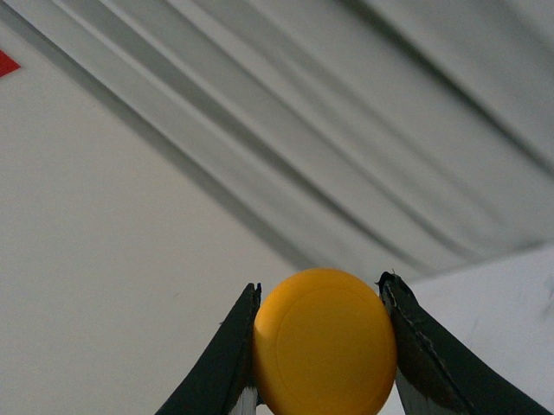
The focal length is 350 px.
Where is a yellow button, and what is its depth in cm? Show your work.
Location: (325, 347)
Edge pixels: (254, 341), (394, 341)
Apparent span = 394 - 254 = 140 px
Physical span ≈ 3.3 cm
Depth = focal length × physical span / apparent span = 350 × 3.3 / 140 = 8.2 cm
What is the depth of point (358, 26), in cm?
42.3
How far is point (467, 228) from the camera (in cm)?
60.9
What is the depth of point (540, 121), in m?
0.406
